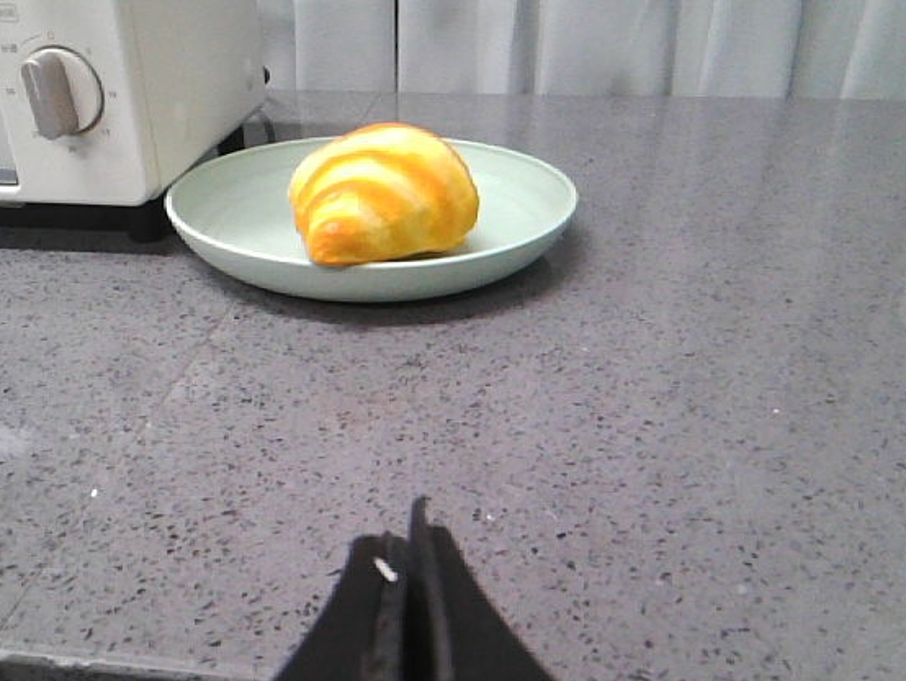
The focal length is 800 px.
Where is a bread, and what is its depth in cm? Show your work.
Location: (381, 195)
Edge pixels: (291, 205), (473, 180)
Size in the image = sqrt((473 - 291)^2 + (205 - 180)^2) = 184 px
Actual size: about 7.7 cm
Depth = focal length * actual size / size in the image = 800 * 7.7 / 184 = 33.5 cm
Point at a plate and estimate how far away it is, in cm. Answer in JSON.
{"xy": [525, 203], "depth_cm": 41.5}
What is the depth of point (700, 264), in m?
0.379
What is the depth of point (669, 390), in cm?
28.3
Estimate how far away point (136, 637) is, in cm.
19.1
